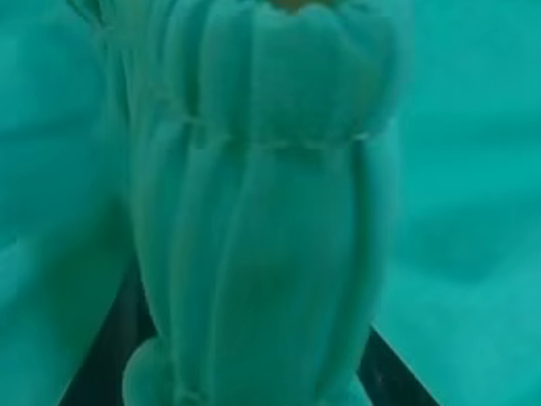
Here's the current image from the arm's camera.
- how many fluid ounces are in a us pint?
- 16 fluid ounces
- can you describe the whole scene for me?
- a piece of teal fabric with a gathered, stitched edge stands up close to the camera, with folds running down it. more teal fabric fills the background, and dark gripper parts poke out on both sides near the bottom. the picture is a bit blurry.
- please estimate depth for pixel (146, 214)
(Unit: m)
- 0.060 metres
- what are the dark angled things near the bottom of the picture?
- they look like parts of the gripper holding the camera.
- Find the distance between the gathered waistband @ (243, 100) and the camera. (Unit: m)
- 0.054 metres
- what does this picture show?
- it's a blurry close-up of bunched teal cloth with a gathered edge, in front of more teal cloth and between dark gripper parts.
